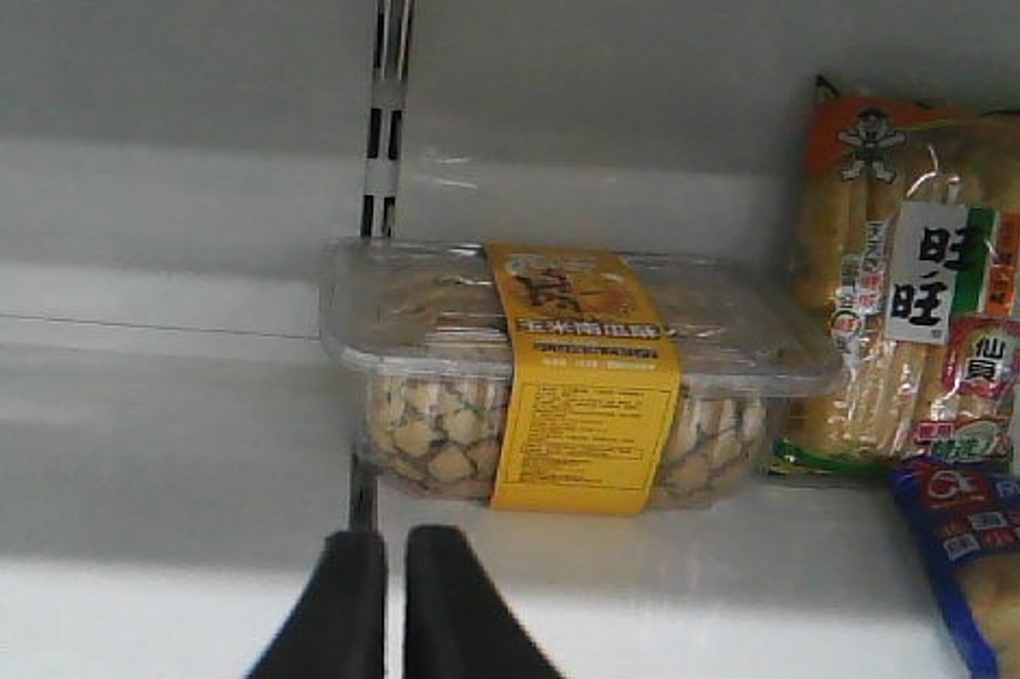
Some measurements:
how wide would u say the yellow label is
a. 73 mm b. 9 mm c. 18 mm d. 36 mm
a
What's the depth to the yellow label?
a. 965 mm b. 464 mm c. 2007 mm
b
